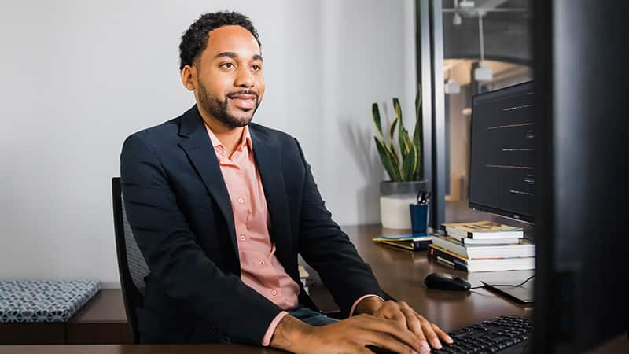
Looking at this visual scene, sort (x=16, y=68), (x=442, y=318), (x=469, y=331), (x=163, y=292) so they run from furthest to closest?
(x=16, y=68), (x=163, y=292), (x=442, y=318), (x=469, y=331)

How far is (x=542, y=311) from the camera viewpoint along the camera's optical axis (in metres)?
0.46

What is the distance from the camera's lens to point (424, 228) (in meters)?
2.30

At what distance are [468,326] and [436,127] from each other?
5.84ft

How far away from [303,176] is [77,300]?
1.22 metres

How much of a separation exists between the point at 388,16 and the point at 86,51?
1.42m

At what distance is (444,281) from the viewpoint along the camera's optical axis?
1.45 metres

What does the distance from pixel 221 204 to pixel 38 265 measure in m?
1.63

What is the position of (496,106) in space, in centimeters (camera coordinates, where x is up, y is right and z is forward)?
(20, 50, 161)

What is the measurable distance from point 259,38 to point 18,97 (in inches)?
44.4

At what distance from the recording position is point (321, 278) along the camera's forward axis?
1.60 metres

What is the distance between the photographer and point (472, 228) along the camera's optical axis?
1694 millimetres

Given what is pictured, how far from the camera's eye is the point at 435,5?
106 inches

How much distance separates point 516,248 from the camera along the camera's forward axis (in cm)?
163

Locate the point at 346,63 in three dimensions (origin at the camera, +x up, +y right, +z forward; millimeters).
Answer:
(543, 152, 2771)

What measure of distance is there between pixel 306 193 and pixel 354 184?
1.09 meters

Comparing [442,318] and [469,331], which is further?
[442,318]

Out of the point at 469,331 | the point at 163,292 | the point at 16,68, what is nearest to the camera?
the point at 469,331

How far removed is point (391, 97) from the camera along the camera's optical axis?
9.24ft

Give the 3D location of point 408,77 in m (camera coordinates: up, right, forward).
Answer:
(0.49, 0.46, 2.84)

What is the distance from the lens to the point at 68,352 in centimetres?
98

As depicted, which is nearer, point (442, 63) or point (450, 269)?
point (450, 269)

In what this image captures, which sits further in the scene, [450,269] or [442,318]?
[450,269]
